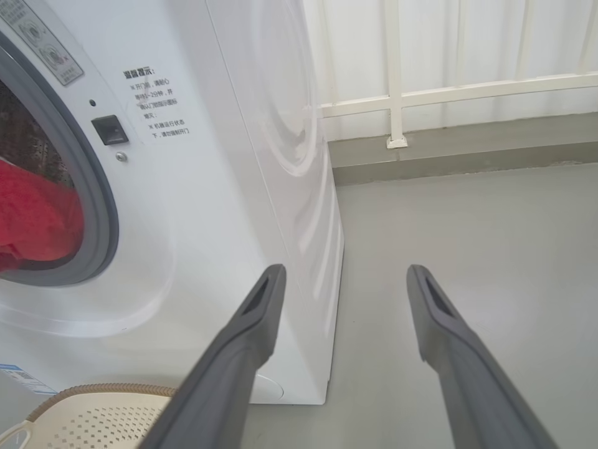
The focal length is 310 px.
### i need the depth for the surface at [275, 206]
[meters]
0.340

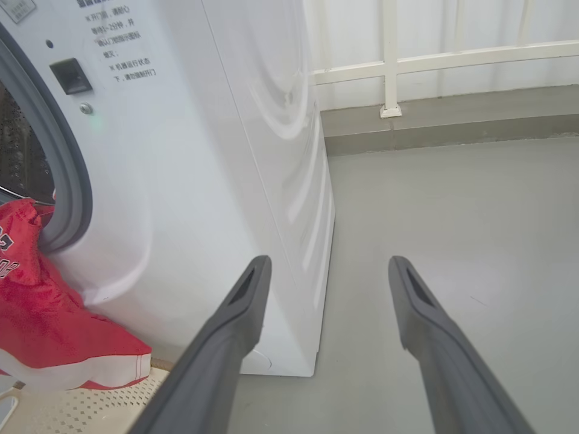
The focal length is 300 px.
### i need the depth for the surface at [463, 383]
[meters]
0.056

